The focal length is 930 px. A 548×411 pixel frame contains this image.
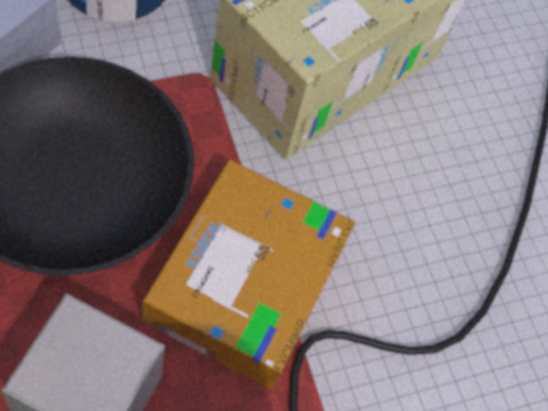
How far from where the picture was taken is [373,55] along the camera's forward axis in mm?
467

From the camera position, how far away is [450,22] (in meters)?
0.509

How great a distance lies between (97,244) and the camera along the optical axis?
0.455 meters

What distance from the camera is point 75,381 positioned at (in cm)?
38.1

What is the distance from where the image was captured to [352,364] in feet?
1.491

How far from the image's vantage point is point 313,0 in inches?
17.97

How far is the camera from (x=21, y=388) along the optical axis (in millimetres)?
377
